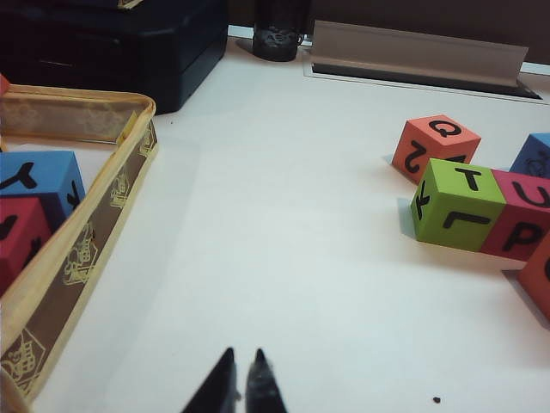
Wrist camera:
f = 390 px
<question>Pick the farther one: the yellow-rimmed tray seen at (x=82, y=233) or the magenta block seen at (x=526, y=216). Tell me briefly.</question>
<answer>The magenta block is the more distant one.</answer>
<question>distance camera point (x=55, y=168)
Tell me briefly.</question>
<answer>It's 25.3 cm away.</answer>
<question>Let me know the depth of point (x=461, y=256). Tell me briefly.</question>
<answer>Around 31.0 cm.</answer>
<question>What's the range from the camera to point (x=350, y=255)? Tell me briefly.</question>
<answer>The camera is 29.6 cm from point (x=350, y=255).</answer>
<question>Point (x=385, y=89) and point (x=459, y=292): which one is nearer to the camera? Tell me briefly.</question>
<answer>Point (x=459, y=292) is the nearer one.</answer>
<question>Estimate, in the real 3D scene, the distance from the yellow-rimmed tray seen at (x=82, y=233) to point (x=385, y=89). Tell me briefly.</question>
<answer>approx 48.3 cm</answer>
